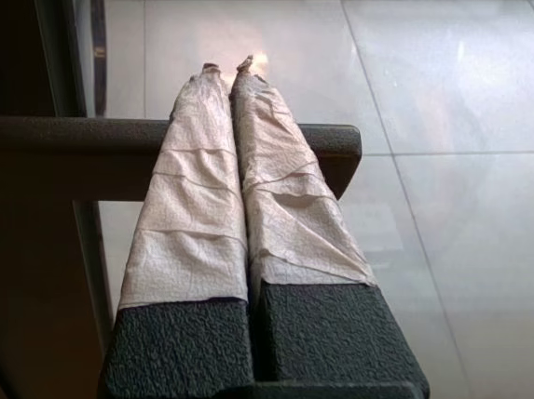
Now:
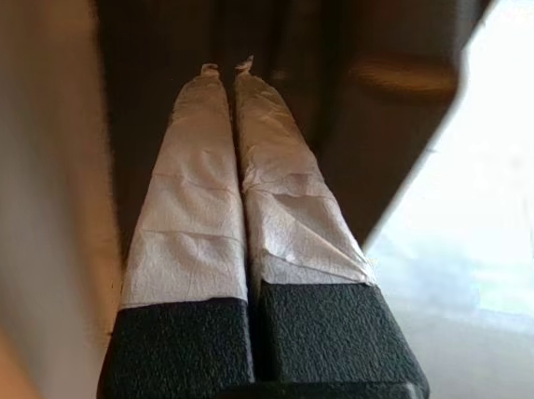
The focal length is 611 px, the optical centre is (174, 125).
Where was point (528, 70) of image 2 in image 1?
[395, 63]
